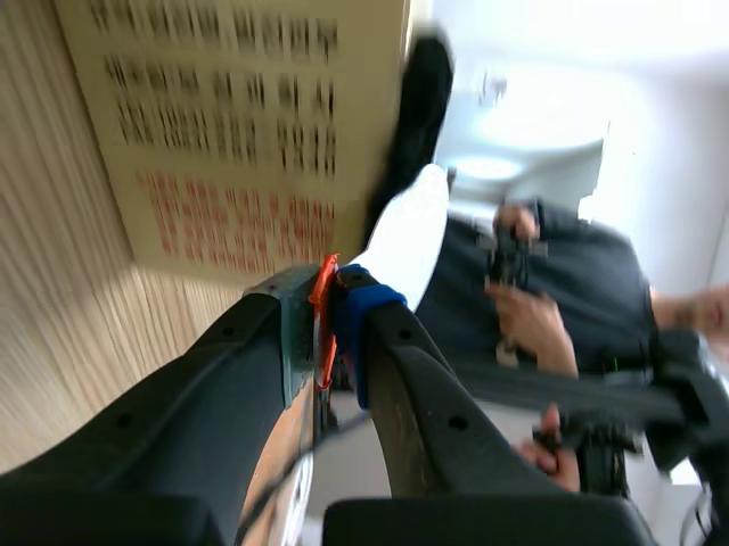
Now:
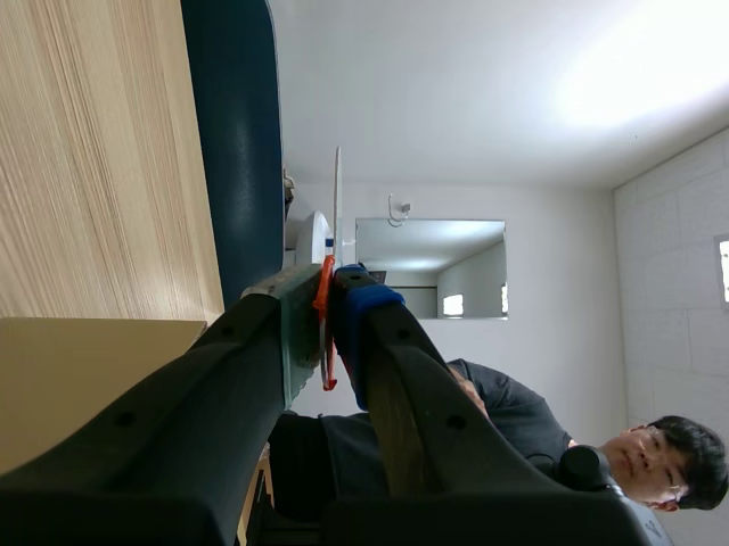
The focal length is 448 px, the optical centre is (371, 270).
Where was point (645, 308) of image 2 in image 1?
out of view
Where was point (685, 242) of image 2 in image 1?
out of view
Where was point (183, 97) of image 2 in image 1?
out of view
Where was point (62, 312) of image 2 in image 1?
out of view
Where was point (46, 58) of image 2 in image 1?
out of view
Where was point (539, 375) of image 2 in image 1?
hidden
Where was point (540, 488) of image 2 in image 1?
on the gripper
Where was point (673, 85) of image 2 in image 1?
out of view
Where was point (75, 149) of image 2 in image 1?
out of view
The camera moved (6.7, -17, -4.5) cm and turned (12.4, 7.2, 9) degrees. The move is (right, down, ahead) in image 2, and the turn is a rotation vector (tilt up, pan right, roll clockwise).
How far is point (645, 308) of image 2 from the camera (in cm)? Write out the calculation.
Same point in image 1: out of view, so can't triangulate
Depth ≈ 252.8 cm
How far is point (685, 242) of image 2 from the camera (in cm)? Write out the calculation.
Same point in image 1: out of view, so can't triangulate
Depth ≈ 222.2 cm
